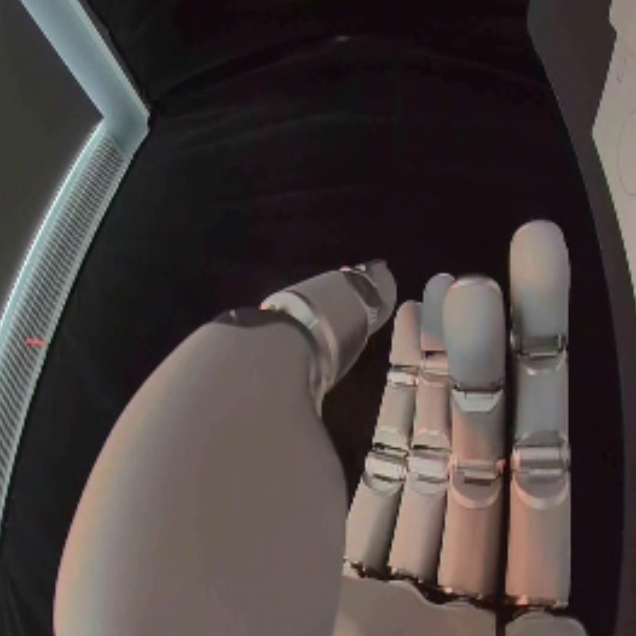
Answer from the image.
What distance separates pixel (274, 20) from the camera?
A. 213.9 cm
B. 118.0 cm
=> B
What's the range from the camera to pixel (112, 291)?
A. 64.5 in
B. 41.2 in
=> B
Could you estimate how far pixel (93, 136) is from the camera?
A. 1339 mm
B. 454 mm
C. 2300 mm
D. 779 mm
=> A
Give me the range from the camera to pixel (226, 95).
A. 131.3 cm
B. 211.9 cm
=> A
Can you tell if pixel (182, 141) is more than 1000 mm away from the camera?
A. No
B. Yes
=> B
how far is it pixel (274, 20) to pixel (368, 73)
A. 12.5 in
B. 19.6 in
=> B
